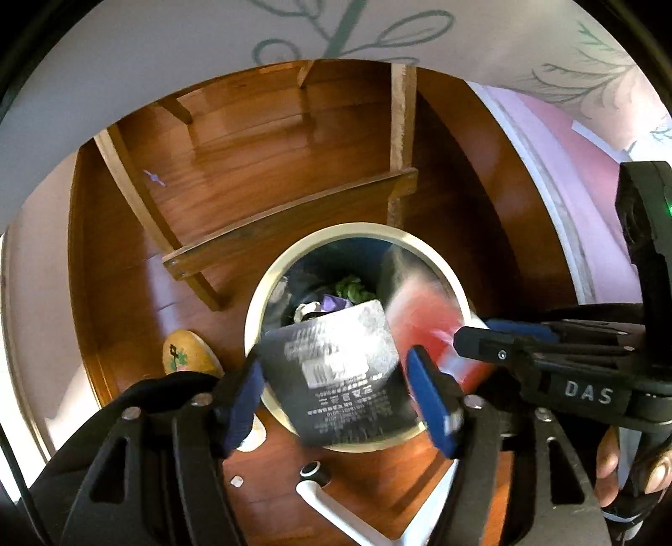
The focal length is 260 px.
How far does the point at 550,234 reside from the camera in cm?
29.6

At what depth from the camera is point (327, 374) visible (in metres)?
0.106

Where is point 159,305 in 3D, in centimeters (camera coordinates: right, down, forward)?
(-37.3, 4.6, 46.1)

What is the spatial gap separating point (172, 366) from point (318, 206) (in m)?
0.375

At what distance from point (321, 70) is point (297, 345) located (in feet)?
2.735

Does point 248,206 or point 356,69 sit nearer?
point 248,206

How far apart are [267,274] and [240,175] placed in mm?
390

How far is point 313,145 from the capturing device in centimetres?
55.0

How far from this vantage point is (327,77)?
590 mm

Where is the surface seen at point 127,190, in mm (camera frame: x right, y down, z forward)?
(-251, -113, 223)

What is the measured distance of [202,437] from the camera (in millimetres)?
54

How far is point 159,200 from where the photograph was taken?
48.7cm

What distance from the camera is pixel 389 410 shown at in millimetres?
106

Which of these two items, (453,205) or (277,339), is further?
(453,205)

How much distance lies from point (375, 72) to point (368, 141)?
33.2 cm

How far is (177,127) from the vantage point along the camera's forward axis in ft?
1.682

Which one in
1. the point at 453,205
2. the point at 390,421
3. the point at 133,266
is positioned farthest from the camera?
the point at 453,205
